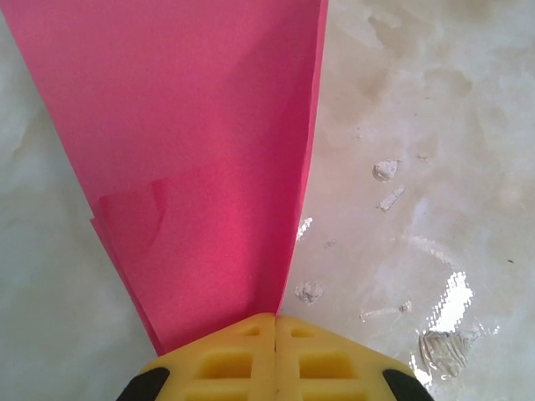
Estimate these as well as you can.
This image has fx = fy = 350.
### Is the gripper currently to the right of the paper at x=179, y=98, so that it must move left?
yes

### Before grasping, in my camera's picture, do I need to go up or down to point straight at the paper at x=179, y=98?
up

### Tell me the along-axis distance from the gripper's tips to the paper at x=179, y=98. Roughly is fine.
0.05 meters

